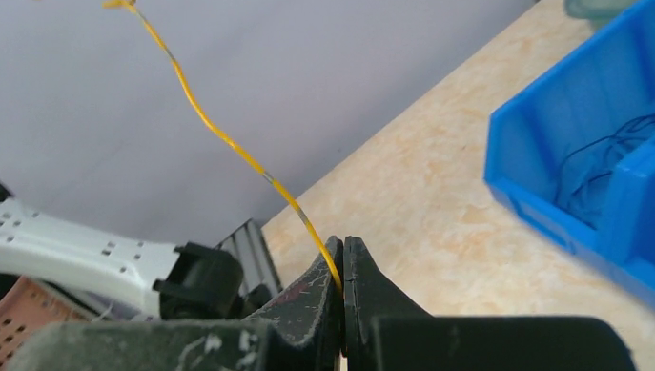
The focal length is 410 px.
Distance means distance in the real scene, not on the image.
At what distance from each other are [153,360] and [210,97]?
706 mm

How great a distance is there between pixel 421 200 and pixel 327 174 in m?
0.249

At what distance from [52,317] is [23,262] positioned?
1.126 feet

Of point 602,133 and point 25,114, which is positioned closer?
point 602,133

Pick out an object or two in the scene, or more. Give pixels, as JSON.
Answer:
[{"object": "blue bin", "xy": [640, 146]}, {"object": "yellow cable", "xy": [211, 127]}]

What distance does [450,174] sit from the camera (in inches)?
21.12

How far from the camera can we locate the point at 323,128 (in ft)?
2.519

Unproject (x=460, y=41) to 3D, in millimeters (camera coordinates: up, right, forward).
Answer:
(281, 259, 787)

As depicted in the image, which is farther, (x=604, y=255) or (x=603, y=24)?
(x=603, y=24)

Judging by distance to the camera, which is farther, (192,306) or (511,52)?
(511,52)

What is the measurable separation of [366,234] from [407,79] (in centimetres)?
36.7

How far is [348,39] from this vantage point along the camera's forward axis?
2.383 feet

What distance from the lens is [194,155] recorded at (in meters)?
0.722

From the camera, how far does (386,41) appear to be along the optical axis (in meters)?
0.746

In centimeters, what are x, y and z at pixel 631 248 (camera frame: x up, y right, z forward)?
(-4.2, 20.2, 25.7)

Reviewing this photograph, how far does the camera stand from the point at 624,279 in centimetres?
27.4

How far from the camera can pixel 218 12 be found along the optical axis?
2.156ft

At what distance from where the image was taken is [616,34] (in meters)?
0.370
